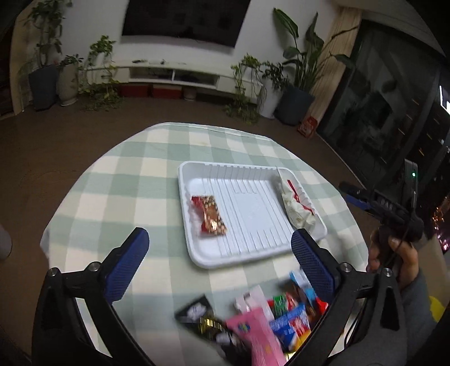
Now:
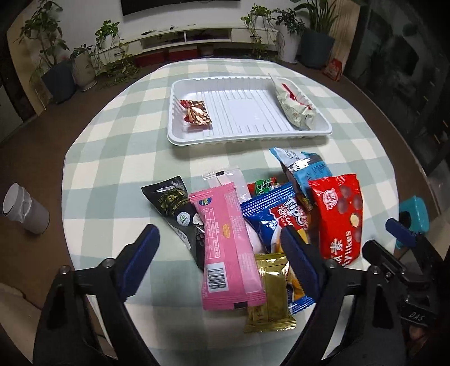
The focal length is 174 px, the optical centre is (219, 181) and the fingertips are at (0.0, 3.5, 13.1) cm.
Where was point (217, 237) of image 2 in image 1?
[263, 356]
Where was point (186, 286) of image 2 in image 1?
out of view
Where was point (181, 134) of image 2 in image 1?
[196, 242]
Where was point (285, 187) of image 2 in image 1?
[299, 304]
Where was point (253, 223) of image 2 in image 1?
[278, 334]
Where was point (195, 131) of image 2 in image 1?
[209, 236]
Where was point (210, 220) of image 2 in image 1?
[255, 344]
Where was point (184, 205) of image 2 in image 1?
[222, 328]
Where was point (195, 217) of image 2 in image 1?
[233, 337]
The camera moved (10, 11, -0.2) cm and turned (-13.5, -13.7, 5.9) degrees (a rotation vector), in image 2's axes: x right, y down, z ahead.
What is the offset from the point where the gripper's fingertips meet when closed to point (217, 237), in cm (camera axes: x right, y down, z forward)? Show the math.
Match in image 1: (263, 356)
Lens distortion: too large to triangulate
Depth ≈ 14.3 cm
Right of the camera ≈ -0.1 cm
Down from the camera ≈ 4.8 cm
From the fingertips = (right, down, depth) - fingertips = (-0.1, 4.8, 14.3) - (0.0, 3.5, 13.1) = (-0.1, 1.3, 1.2) cm
Between the fingers? maybe
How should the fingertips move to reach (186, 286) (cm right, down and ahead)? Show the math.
Match in image 1: out of view, so can't triangulate
Depth ≈ 16.6 cm
Right of the camera ≈ -3.7 cm
Down from the camera ≈ 11.7 cm
From the fingertips = (right, down, depth) - fingertips = (-3.7, 11.7, 16.6) - (0.0, 3.5, 13.1) = (-3.7, 8.2, 3.5) cm
Between the fingers? no
